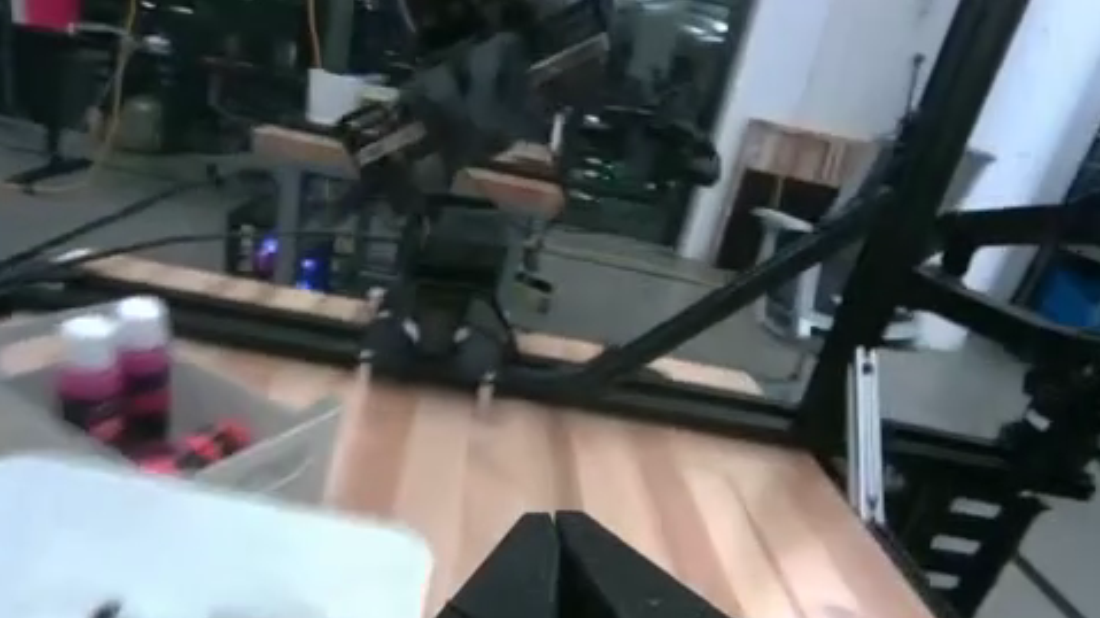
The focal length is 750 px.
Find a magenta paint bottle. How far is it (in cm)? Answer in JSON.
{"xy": [145, 359], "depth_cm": 43.6}
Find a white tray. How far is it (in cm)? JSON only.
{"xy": [63, 534], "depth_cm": 33.3}
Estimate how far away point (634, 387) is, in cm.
70.3
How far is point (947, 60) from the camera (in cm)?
54.5
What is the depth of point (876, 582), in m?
0.51
